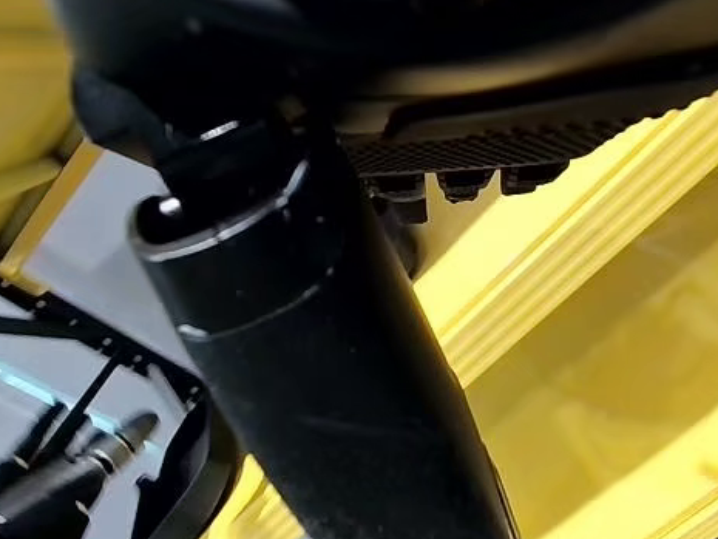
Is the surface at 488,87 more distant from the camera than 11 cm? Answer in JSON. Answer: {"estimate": false}
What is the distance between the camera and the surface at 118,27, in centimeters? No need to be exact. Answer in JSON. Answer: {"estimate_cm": 6}
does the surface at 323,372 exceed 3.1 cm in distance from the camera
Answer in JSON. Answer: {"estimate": true}
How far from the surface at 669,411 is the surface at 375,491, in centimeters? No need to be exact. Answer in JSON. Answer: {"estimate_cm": 59}
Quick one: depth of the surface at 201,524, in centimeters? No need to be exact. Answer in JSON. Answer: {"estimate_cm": 49}
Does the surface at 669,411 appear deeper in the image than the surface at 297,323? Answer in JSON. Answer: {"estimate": true}
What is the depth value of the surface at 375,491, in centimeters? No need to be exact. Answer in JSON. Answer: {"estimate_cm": 8}
